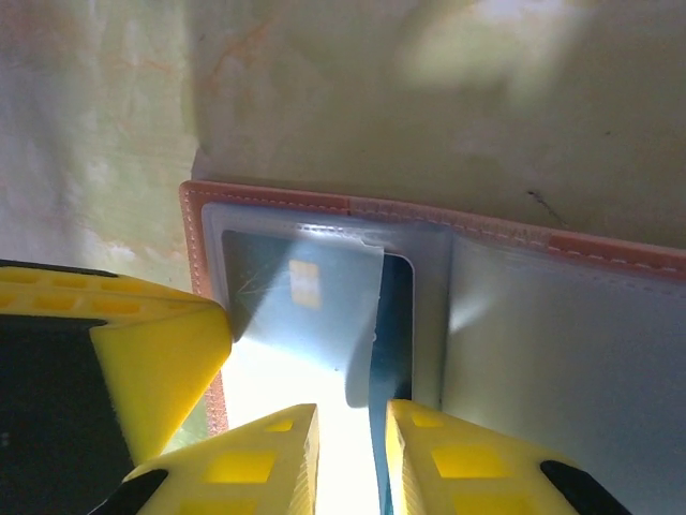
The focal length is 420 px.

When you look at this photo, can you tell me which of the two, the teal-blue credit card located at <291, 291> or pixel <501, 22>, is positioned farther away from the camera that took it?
The teal-blue credit card located at <291, 291>

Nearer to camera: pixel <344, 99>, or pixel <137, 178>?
Pixel <344, 99>

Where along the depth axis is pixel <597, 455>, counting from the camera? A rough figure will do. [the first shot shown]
79 millimetres

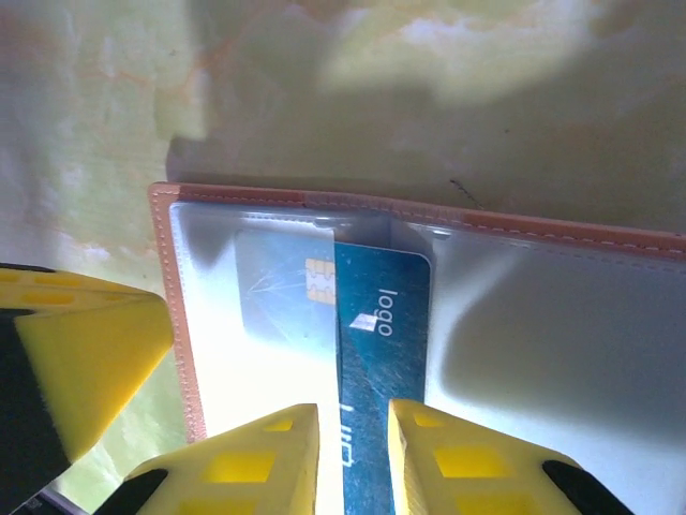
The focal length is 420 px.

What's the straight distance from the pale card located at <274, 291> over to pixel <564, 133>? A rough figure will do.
74 millimetres

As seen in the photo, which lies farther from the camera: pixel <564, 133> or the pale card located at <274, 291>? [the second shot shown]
The pale card located at <274, 291>

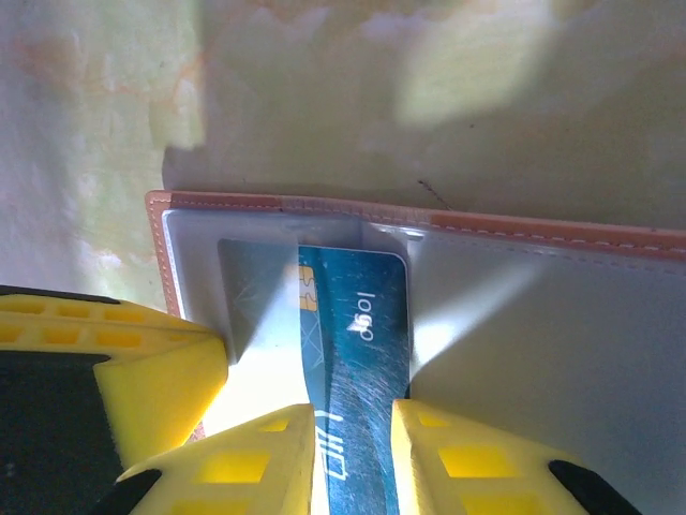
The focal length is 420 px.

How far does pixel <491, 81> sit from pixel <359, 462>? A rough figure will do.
94 millimetres

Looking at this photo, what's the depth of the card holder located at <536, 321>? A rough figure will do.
78 millimetres

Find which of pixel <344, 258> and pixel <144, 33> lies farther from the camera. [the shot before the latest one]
Pixel <144, 33>

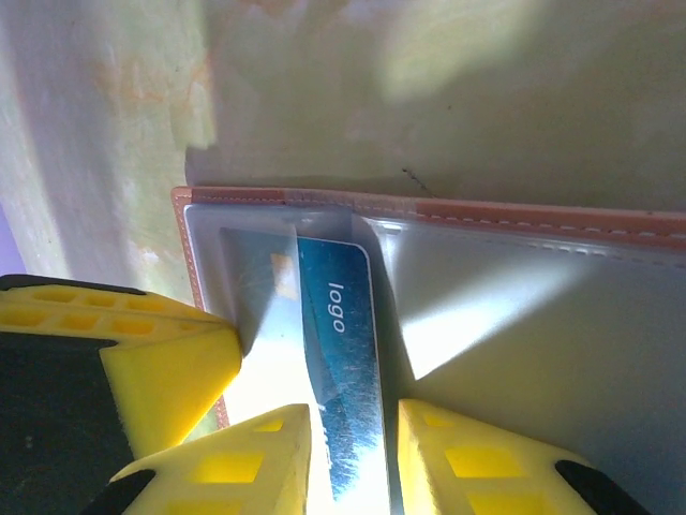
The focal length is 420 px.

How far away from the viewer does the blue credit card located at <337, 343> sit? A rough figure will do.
98 millimetres

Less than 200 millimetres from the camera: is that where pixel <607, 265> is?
Yes

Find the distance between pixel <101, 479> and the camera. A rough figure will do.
96 millimetres

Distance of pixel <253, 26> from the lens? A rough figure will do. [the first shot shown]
95 millimetres

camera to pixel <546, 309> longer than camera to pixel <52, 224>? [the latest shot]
No

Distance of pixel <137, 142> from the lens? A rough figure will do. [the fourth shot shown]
162 millimetres

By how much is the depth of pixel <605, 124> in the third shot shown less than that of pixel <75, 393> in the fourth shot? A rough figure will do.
26 millimetres

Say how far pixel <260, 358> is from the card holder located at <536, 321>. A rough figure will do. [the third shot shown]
75 millimetres

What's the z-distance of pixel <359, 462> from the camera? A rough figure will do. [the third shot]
109 millimetres

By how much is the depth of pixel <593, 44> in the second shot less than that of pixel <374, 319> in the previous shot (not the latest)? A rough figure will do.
22 millimetres

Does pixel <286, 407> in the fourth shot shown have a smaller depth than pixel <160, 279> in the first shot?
Yes

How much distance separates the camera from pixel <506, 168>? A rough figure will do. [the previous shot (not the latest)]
75 millimetres

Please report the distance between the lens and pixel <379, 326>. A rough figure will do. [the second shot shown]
96 millimetres

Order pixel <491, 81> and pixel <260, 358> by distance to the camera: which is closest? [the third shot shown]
Pixel <491, 81>

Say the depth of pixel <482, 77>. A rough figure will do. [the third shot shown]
73 millimetres

